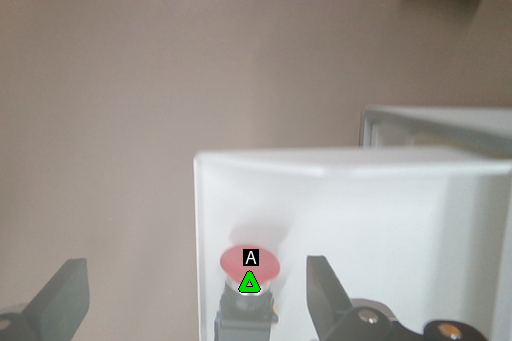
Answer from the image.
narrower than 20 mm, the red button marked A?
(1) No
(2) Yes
1
